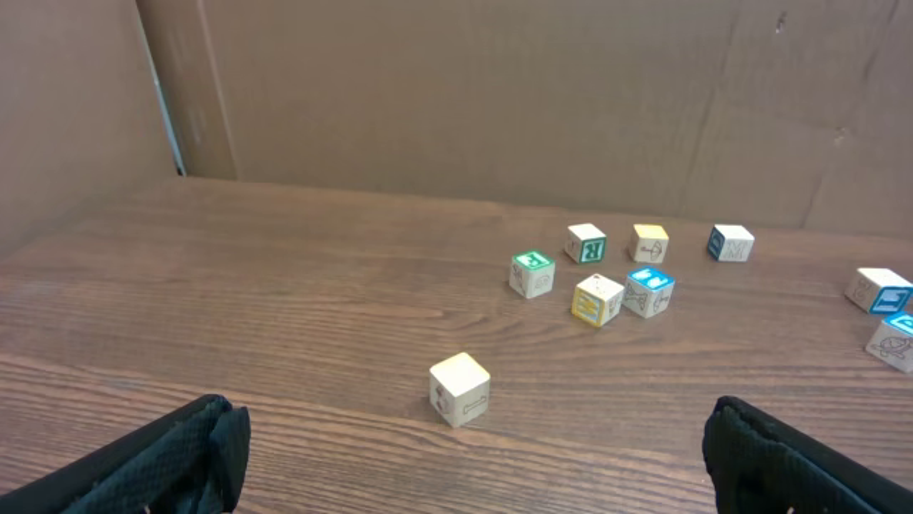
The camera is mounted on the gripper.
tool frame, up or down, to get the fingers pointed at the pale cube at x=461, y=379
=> down
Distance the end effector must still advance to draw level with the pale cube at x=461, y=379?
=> 16.1 cm
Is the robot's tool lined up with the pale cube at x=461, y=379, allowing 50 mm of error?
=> nope
